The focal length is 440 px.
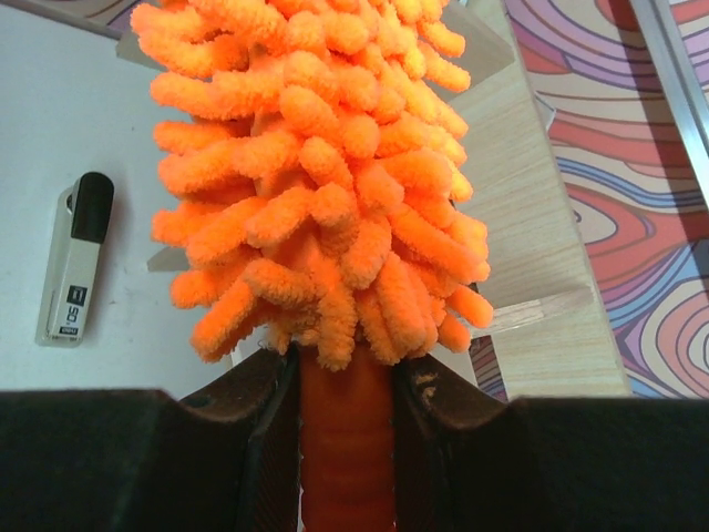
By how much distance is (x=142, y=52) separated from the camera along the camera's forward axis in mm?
493

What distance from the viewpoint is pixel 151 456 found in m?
0.04

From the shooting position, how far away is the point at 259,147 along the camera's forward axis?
87mm

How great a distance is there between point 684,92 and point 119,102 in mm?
616

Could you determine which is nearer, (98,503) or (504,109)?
(98,503)

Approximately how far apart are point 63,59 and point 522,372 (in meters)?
0.53

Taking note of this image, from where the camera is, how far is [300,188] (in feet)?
0.30

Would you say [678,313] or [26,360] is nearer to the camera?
[26,360]

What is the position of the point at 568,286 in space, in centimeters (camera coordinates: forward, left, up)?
(30.3, -15.0, -1.1)

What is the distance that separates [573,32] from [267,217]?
0.64m

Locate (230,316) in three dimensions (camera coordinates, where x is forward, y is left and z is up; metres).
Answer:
(0.093, 0.026, -0.010)

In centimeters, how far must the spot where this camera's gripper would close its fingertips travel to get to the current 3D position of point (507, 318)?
10.1

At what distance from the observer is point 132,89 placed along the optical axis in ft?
1.62

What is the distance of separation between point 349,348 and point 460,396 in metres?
0.03

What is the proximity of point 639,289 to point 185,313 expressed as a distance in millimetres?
541

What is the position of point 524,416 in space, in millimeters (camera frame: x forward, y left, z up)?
(37, -15, -12)

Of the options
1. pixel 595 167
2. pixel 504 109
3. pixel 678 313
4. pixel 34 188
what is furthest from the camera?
pixel 595 167

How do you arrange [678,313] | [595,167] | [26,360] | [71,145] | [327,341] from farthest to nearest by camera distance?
[595,167] → [678,313] → [71,145] → [26,360] → [327,341]

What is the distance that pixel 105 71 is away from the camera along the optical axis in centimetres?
47.6

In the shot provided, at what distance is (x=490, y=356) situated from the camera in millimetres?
365

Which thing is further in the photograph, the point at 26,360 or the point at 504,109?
the point at 26,360

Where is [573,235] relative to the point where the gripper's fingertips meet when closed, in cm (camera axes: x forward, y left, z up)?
(15.2, -15.3, 4.2)

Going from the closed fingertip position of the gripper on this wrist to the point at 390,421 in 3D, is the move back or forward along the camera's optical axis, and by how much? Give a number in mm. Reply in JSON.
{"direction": "back", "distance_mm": 46}

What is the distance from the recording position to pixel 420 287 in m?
0.10

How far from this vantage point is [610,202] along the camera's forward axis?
554mm

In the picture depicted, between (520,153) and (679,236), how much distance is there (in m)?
0.32

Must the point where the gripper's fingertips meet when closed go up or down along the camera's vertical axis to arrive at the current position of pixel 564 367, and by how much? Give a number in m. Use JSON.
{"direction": "down", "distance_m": 0.051}
